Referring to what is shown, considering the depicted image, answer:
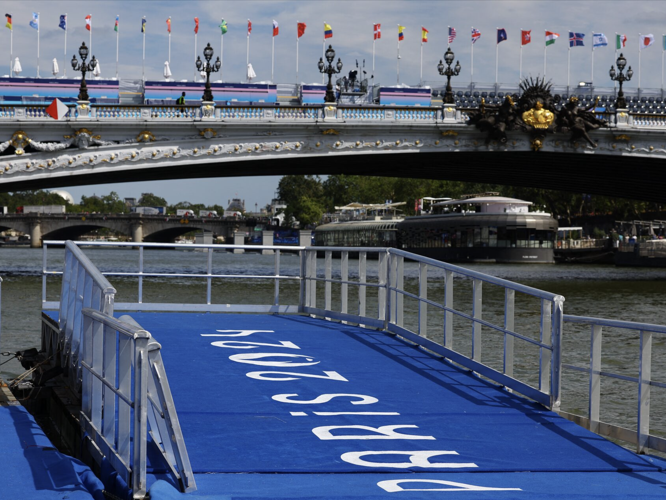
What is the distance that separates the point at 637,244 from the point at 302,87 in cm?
3136

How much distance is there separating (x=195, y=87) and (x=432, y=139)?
36283 mm

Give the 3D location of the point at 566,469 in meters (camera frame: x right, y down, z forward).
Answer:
(1.81, 1.71, 6.80)

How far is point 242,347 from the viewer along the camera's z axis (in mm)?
11197

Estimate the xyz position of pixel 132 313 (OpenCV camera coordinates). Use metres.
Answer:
(-3.36, 1.06, 14.60)

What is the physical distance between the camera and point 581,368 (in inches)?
335

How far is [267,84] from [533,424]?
69.6 metres

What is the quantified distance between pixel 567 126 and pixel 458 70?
648cm

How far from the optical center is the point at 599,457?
23.7 ft

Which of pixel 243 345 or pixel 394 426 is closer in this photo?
pixel 394 426

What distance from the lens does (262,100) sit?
7574 centimetres

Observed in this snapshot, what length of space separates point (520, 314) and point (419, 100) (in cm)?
5194

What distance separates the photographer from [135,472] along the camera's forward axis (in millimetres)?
5672

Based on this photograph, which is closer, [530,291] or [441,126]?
[530,291]

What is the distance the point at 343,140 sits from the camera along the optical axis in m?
42.4

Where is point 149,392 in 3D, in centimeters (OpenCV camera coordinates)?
(-124, 96, 586)

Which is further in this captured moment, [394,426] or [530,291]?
[530,291]

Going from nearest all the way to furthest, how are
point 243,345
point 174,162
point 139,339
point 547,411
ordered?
point 139,339 < point 547,411 < point 243,345 < point 174,162

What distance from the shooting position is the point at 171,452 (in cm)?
632

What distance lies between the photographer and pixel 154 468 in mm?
6258

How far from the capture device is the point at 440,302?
35.3 metres

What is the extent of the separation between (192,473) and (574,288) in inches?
1563

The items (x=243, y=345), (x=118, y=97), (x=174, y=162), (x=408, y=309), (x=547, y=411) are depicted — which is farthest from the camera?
(x=118, y=97)
